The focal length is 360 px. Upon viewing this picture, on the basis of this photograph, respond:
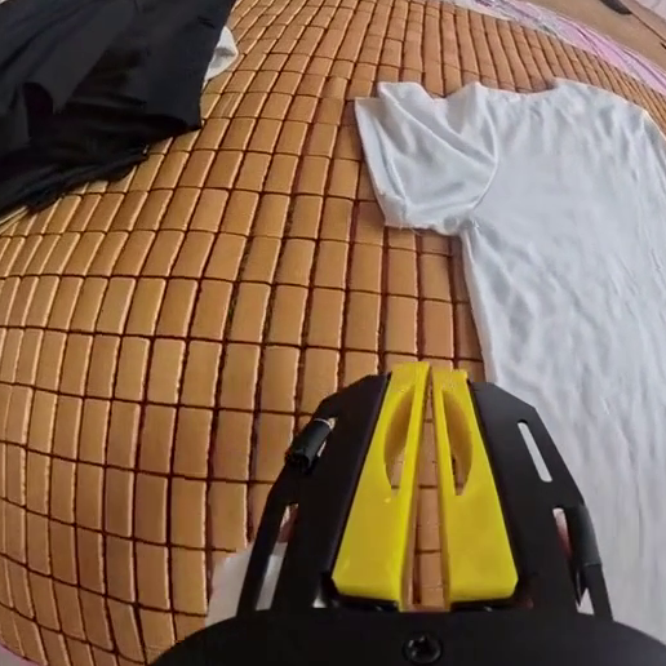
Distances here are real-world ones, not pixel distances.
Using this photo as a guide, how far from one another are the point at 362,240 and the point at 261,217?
0.074 meters

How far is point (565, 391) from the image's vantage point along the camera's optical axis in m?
0.221

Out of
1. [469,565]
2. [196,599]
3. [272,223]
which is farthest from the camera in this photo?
[272,223]

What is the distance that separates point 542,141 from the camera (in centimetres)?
30.4

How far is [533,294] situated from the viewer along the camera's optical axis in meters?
0.245

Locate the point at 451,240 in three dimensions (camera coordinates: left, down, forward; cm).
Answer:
(-8.5, -7.0, 25.8)

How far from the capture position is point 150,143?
281mm

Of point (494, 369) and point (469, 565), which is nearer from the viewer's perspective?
point (469, 565)

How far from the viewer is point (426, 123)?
0.287 meters

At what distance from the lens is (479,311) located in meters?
0.240

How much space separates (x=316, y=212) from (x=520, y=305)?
6.46 inches

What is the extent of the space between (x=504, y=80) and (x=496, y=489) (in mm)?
465

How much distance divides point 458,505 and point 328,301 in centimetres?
18.0

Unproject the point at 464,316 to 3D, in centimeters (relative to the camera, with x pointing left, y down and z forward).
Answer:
(-8.9, -1.2, 23.8)

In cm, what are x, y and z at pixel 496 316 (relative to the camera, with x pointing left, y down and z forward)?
(-11.4, -1.3, 24.0)

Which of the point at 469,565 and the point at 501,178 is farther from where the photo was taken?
the point at 501,178

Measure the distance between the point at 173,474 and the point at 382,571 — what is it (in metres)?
0.177

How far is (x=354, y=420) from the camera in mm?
95

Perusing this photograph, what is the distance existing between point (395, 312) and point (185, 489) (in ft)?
0.552

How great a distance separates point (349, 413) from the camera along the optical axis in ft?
0.319

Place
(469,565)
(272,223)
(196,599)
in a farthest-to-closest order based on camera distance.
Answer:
(272,223), (196,599), (469,565)

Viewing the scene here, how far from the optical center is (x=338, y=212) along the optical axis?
26.0cm

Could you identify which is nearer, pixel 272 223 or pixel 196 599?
pixel 196 599
